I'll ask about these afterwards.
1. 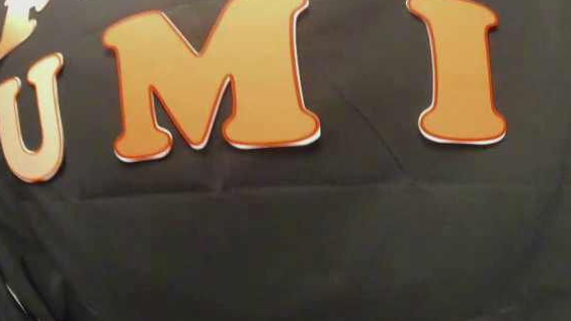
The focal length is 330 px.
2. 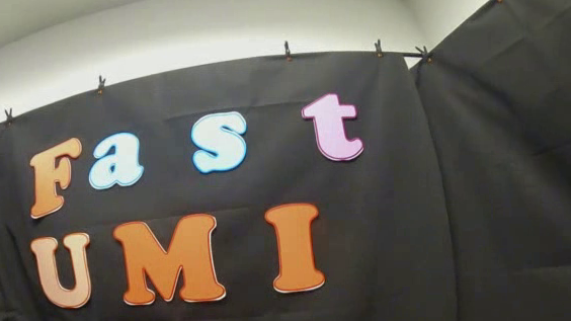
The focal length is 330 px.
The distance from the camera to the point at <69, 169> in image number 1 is 61.8 centimeters.
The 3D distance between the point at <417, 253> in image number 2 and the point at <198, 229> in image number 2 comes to 72.3 centimeters.
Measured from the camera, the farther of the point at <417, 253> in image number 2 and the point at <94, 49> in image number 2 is the point at <94, 49> in image number 2.
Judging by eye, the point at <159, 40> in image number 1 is 53.8 centimeters from the camera.
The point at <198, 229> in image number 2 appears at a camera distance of 102.6 centimeters.
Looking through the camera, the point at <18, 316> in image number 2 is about 96.0 centimeters away.
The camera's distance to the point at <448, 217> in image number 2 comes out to 105.0 centimeters.
